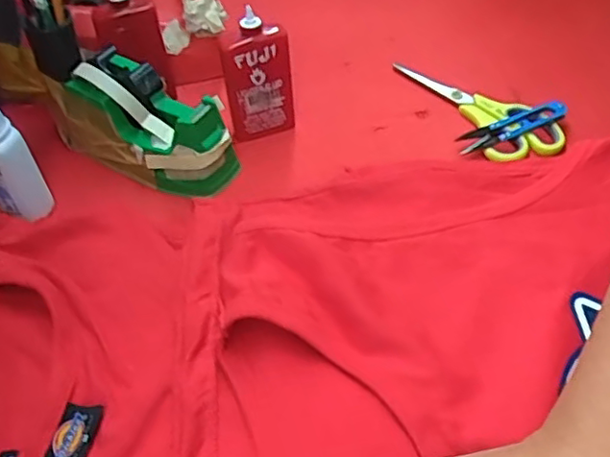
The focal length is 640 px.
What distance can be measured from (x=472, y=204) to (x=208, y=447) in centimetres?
25.2

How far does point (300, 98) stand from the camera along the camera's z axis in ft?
2.064

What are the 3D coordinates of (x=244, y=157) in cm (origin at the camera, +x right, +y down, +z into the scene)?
(-5.3, -6.2, 56.0)

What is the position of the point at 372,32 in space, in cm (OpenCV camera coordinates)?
(7.5, -22.0, 71.4)

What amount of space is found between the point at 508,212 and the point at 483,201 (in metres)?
0.020

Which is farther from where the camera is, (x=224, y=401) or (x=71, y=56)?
(x=71, y=56)

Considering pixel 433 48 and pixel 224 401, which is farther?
pixel 433 48

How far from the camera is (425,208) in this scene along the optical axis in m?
0.467

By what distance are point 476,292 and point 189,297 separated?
192mm

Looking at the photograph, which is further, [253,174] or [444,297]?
[253,174]

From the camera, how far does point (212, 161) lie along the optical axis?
1.694 feet

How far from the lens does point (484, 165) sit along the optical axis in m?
0.513

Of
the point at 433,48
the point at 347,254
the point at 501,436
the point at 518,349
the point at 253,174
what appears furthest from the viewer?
the point at 433,48

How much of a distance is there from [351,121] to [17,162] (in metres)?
0.288

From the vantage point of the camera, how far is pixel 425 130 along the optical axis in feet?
1.891

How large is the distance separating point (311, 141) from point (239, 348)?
0.790ft

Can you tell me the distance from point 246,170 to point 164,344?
0.182 meters

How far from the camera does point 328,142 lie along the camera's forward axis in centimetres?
56.9

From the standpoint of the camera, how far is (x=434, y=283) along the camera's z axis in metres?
0.427

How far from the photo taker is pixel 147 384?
1.304ft

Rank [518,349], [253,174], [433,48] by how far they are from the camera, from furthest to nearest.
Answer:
[433,48] > [253,174] > [518,349]

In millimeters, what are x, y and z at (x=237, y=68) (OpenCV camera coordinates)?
(-55, -131, 522)

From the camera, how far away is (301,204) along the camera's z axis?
484mm
